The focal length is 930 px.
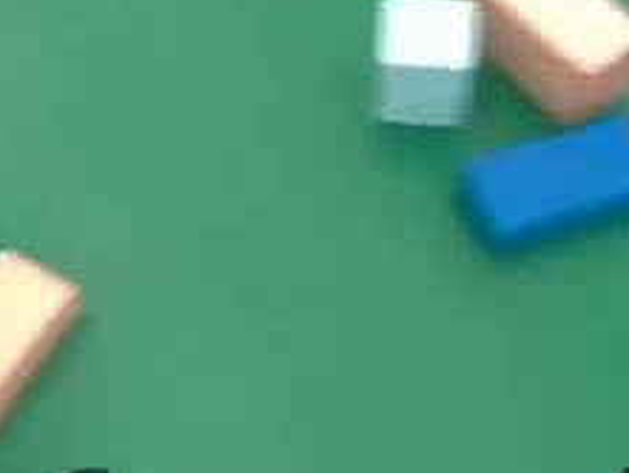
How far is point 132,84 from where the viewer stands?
0.338 m

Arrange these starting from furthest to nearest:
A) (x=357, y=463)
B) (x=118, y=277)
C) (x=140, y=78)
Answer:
(x=140, y=78)
(x=118, y=277)
(x=357, y=463)

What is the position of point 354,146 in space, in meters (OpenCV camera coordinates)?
(0.013, -0.030, 0.323)

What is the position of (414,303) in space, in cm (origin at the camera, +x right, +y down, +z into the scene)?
(3.1, 2.2, 29.1)

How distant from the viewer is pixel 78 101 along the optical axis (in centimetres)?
33.5

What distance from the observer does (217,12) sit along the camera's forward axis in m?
0.356

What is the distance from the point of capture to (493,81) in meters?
0.337

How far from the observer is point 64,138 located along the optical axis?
32.7 cm

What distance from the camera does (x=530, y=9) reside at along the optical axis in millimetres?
317

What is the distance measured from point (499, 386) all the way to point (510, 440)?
17 millimetres

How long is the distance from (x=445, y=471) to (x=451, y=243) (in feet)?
0.252

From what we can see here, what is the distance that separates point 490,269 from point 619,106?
81 millimetres

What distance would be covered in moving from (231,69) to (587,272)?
144 mm

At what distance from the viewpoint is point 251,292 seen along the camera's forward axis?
0.294m

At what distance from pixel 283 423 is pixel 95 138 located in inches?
4.94

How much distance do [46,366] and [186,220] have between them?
0.066 m

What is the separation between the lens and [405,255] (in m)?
0.301

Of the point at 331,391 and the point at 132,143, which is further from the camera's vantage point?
the point at 132,143

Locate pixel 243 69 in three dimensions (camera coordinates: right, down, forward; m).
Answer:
(-0.026, -0.059, 0.342)

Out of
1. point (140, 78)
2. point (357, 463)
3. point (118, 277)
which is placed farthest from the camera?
point (140, 78)

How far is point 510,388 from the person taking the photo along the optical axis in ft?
0.906

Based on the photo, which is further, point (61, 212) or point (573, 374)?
point (61, 212)

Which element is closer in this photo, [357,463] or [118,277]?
[357,463]
